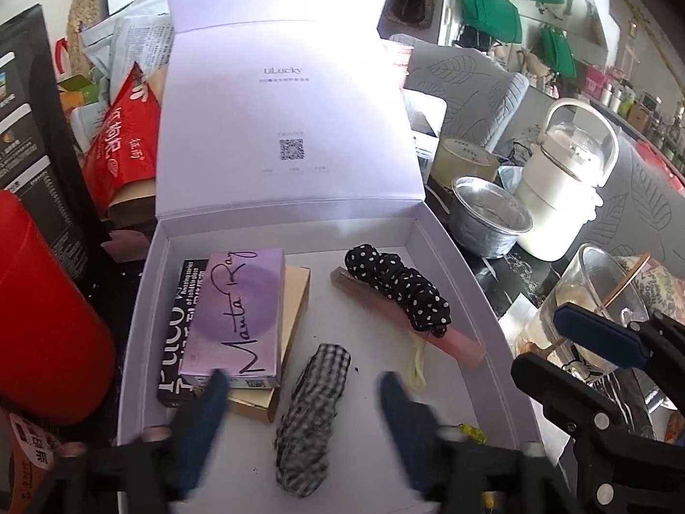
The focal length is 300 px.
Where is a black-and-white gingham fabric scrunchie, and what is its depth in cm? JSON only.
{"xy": [303, 434], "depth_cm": 14.9}
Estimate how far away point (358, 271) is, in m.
0.219
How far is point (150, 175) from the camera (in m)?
0.210
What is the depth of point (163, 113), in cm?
20.7
